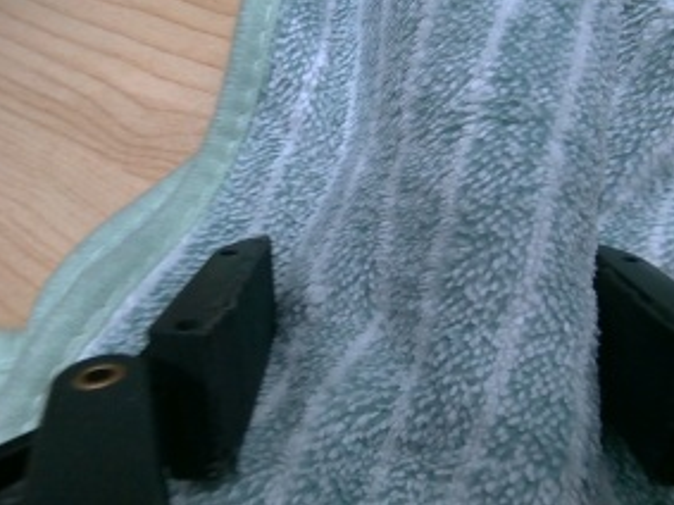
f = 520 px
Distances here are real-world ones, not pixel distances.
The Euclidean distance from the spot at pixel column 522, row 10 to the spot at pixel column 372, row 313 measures 5.9cm.
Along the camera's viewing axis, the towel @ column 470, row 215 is 7.8cm out.
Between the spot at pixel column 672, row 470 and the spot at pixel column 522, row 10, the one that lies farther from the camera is the spot at pixel column 522, row 10.
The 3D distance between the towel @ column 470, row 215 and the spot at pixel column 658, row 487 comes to 5.2cm.
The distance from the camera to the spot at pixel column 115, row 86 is 14.3cm.
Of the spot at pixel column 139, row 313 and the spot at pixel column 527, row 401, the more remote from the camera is the spot at pixel column 139, row 313.
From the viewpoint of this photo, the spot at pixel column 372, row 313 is 8.6cm away.
